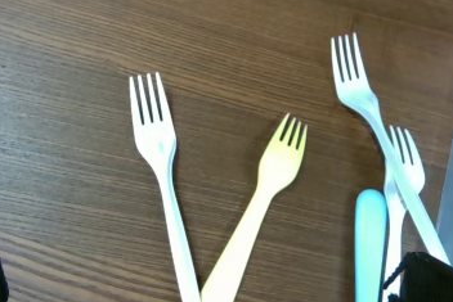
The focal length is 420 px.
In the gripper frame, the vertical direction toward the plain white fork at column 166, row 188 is down.
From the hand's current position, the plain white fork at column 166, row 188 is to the left.
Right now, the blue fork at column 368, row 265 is 212 mm from the gripper tips.
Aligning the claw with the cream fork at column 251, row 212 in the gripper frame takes 30 mm to the right and 99 mm down.
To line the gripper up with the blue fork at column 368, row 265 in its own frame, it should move 106 mm to the right and 128 mm down.
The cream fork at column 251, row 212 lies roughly 180 mm from the fingertips.
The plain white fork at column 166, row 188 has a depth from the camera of 262 mm.
